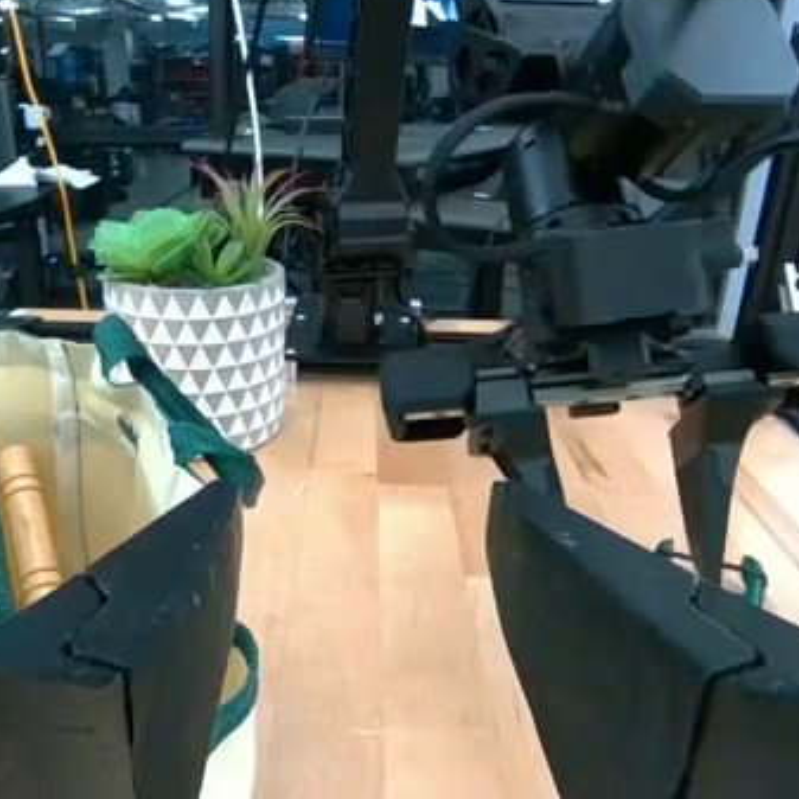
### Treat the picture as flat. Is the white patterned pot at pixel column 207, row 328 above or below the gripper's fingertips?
In the picture, the white patterned pot at pixel column 207, row 328 is above the gripper's fingertips.

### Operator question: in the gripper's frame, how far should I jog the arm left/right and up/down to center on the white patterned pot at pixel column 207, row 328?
It's 0.07 m to the left and 0.09 m down.

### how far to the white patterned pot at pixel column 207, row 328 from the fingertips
I'd put it at 0.42 m.

